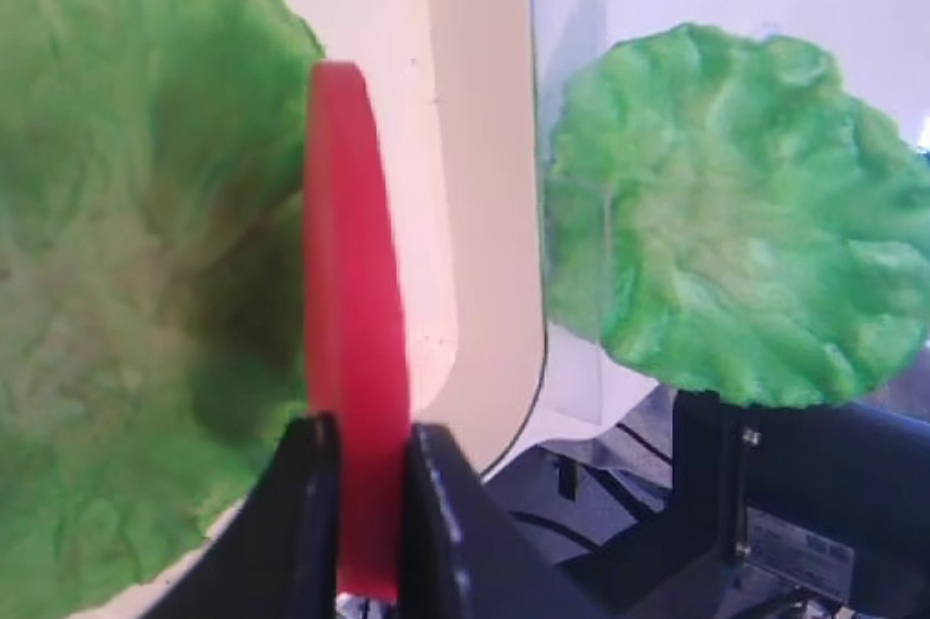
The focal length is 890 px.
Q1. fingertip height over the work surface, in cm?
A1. About 8.0 cm.

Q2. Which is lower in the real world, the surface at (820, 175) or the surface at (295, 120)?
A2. The surface at (295, 120).

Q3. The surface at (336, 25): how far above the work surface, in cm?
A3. About 0.0 cm.

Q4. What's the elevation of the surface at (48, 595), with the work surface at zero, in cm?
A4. About 2.7 cm.

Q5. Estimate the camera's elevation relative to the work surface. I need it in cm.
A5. About 15.4 cm.

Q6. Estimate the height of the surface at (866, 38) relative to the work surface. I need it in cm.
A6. About 0.0 cm.

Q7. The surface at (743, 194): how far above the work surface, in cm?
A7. About 5.6 cm.

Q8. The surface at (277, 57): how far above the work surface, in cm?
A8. About 2.7 cm.

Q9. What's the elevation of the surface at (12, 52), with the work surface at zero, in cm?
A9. About 2.6 cm.

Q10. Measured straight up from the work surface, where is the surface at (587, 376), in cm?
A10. About 2.5 cm.

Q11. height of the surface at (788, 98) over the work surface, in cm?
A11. About 6.7 cm.

